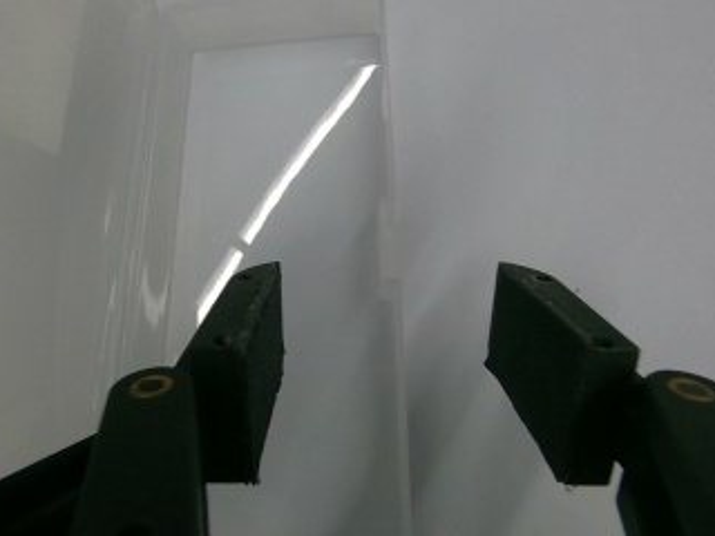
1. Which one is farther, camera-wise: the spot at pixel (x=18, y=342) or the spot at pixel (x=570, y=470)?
spot at pixel (x=18, y=342)
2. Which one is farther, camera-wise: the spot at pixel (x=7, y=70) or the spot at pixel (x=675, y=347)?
spot at pixel (x=7, y=70)
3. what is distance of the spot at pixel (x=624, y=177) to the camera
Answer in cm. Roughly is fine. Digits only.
15
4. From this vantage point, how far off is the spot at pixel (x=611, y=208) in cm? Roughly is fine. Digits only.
15
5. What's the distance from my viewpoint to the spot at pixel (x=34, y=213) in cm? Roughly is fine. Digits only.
17
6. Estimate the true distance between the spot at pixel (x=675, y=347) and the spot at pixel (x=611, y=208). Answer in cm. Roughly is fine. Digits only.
4
